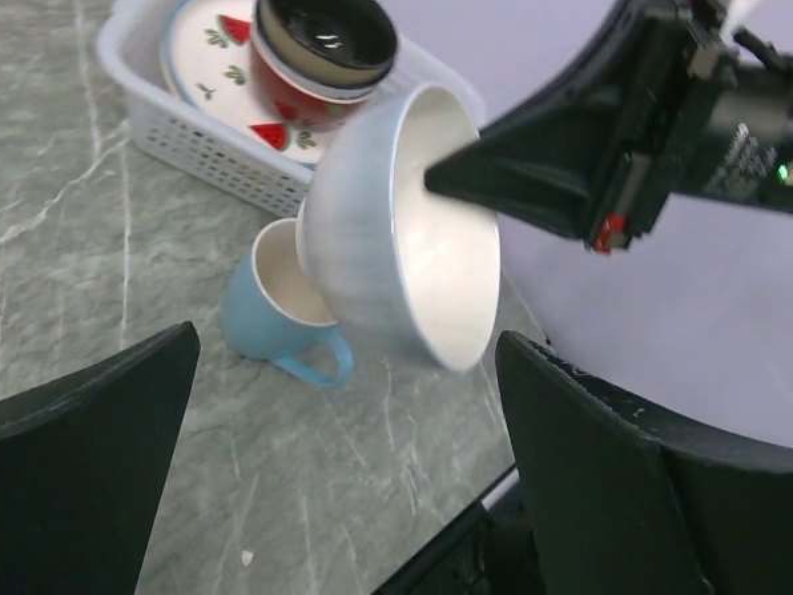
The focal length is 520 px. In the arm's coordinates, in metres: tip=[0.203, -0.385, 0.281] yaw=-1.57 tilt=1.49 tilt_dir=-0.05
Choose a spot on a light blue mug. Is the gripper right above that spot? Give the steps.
Light blue mug: at (274, 314)
Where the gripper would land: (133, 495)
Gap right in the picture ≈ 0.041 m
Gap up in the picture ≈ 0.099 m
Picture right, in the arm's axes = (cos(yaw), sin(yaw)) = (cos(-1.57), sin(-1.57)) = (0.001, -1.000)
Picture up, in the arm's axes = (-sin(yaw), cos(yaw)) = (1.000, 0.001)
Move = gap right × picture right + gap up × picture up = 0.041 × (0.001, -1.000) + 0.099 × (1.000, 0.001) = (0.099, -0.041) m
Target = tip + move = (0.203, -0.385) + (0.099, -0.041) = (0.302, -0.426) m
Distance to move = √(0.099² + (-0.041)²) = 0.107 m
Lined up (within 0.02 m)? 0.107 ≥ 0.02, so no
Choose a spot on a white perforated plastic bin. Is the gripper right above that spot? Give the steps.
White perforated plastic bin: at (178, 135)
Where the gripper would land: (133, 495)
Gap right in the picture ≈ -0.044 m, after correcting for the viewing angle (in raw pixels, the point is right of the landing spot)
Gap up in the picture ≈ 0.247 m
Picture right, in the arm's axes = (cos(yaw), sin(yaw)) = (cos(-1.57), sin(-1.57)) = (0.001, -1.000)
Picture up, in the arm's axes = (-sin(yaw), cos(yaw)) = (1.000, 0.001)
Move = gap right × picture right + gap up × picture up = -0.044 × (0.001, -1.000) + 0.247 × (1.000, 0.001) = (0.247, 0.044) m
Target = tip + move = (0.203, -0.385) + (0.247, 0.044) = (0.450, -0.341) m
Distance to move = √(0.247² + 0.044²) = 0.251 m
Lined up (within 0.02 m)? 0.251 ≥ 0.02, so no
